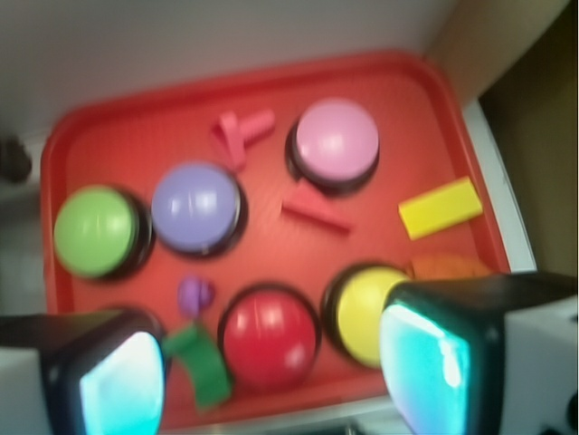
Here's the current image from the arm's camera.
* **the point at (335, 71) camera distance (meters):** 0.30
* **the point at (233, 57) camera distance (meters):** 0.28
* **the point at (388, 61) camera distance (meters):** 0.30
